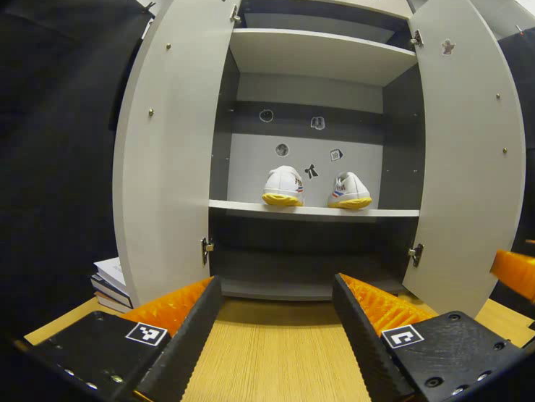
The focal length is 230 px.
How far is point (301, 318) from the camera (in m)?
0.509
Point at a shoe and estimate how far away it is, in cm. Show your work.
Pixel: (283, 189)
Endpoints: (264, 186), (302, 186)
Size in the image = 302 - 264 = 38 px
True size ~ 6.7 cm
Distance from the camera = focal length * true size / size in the image = 230 * 6.7 / 38 = 40.6 cm
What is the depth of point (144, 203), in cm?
21.5
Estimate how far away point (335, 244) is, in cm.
73.5
